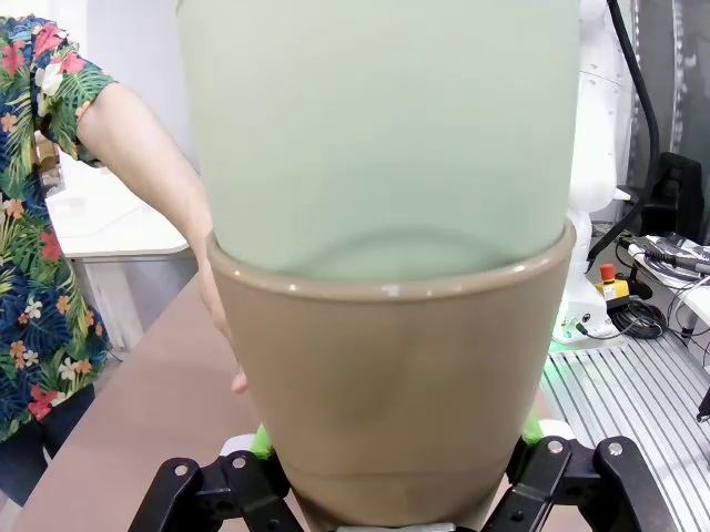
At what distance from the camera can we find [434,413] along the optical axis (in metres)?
0.073

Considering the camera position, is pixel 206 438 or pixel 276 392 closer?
pixel 276 392

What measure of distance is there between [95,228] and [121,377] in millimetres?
919

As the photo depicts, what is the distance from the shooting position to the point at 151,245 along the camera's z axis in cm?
104.3

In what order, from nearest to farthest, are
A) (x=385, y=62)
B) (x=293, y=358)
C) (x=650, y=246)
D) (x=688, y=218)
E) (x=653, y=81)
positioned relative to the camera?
(x=385, y=62)
(x=293, y=358)
(x=650, y=246)
(x=688, y=218)
(x=653, y=81)

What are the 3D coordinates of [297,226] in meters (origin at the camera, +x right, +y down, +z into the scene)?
(-0.009, -0.007, 0.063)

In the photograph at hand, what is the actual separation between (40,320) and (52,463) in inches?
7.90

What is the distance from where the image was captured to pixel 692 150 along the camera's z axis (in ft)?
7.496

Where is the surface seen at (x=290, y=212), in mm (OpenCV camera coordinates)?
(-10, -10, 62)

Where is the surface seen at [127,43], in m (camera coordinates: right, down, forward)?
(-1.174, -1.175, 1.590)

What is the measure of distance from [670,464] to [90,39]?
2352 millimetres

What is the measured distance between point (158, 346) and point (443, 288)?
61.9 centimetres

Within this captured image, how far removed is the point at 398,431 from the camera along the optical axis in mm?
75

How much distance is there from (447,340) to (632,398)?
0.770 meters

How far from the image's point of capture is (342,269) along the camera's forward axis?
6.4 centimetres

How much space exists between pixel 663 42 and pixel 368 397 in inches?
157.08

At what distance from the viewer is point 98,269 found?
1.778 meters

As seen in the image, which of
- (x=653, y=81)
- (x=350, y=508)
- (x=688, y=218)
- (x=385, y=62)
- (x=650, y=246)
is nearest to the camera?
(x=385, y=62)

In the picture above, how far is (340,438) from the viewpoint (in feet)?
0.257

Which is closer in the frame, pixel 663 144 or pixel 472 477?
pixel 472 477

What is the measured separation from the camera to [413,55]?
0.164 feet

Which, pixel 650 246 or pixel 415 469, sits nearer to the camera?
pixel 415 469

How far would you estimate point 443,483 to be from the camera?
3.37 inches
